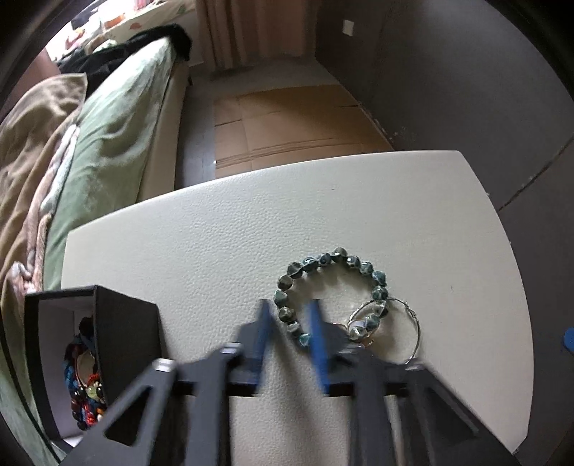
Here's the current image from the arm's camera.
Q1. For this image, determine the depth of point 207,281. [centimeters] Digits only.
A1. 13.2

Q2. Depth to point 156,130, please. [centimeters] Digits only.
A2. 44.7

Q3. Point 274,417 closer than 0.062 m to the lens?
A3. No.

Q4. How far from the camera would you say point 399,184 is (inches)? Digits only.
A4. 6.1

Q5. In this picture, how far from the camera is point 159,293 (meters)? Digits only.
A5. 0.129

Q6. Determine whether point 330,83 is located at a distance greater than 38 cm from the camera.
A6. Yes.

